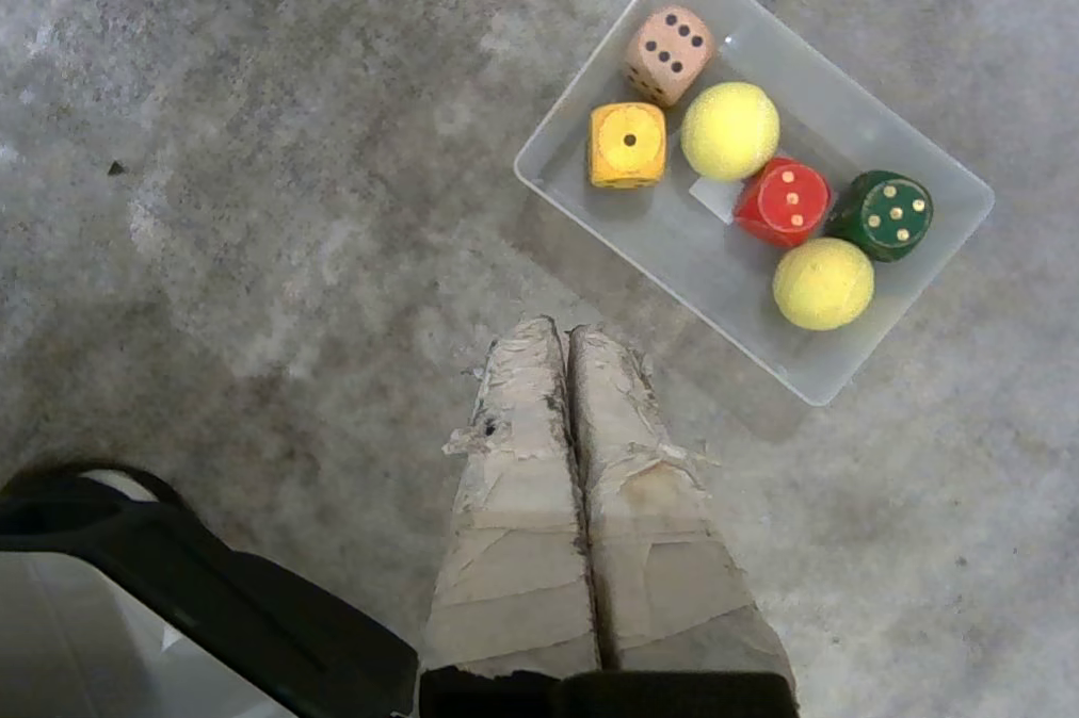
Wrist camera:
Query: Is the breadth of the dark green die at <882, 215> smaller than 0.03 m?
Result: nope
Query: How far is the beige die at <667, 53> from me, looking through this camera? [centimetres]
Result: about 45.9 cm
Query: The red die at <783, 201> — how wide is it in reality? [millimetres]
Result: about 57 mm
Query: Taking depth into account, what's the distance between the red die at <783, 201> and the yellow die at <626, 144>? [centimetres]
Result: about 11.4 cm
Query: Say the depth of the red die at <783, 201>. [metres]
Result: about 0.465 m
